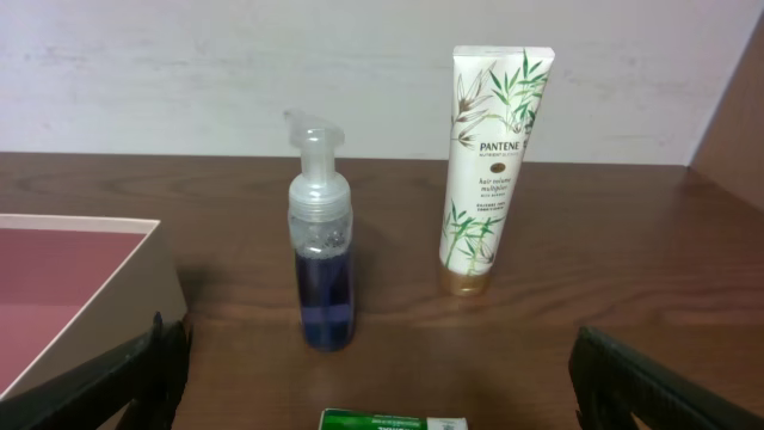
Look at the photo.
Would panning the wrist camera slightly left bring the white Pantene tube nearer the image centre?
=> No
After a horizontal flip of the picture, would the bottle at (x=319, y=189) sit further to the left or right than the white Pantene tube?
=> Right
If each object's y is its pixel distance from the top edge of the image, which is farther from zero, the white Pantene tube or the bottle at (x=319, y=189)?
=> The bottle
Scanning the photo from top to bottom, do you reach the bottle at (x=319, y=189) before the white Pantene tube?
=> No
